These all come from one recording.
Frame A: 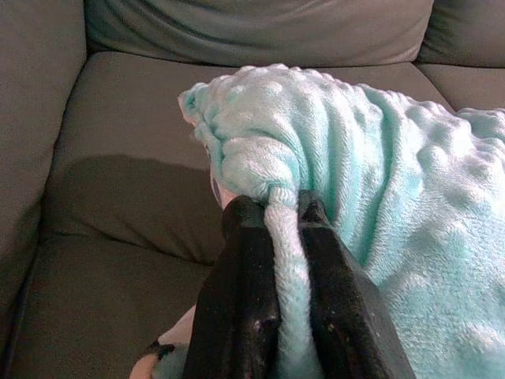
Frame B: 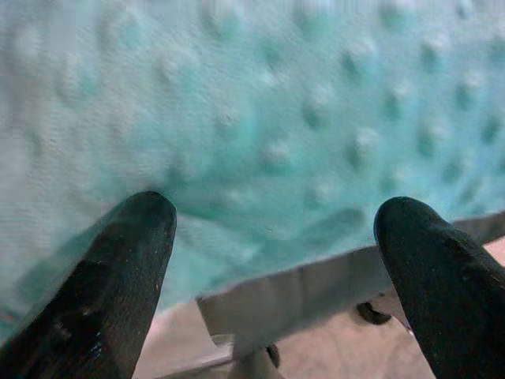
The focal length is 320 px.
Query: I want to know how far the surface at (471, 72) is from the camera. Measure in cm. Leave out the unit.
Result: 10.4
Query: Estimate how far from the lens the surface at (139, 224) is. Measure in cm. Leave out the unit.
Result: 7.9
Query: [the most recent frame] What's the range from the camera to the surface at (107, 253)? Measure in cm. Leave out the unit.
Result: 6.7
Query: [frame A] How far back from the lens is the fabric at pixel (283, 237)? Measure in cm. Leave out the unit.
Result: 6.9
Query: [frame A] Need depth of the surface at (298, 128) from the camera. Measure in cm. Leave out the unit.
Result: 10.9
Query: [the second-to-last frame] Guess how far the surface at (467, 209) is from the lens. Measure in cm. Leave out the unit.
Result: 10.3
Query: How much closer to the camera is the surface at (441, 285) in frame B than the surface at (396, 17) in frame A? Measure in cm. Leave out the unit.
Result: 39.9
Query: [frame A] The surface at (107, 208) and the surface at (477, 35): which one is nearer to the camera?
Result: surface at (107, 208)
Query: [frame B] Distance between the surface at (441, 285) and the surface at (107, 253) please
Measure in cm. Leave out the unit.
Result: 7.2
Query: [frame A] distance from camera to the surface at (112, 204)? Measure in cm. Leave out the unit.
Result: 28.4
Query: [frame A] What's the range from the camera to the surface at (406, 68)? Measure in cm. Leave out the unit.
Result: 52.1
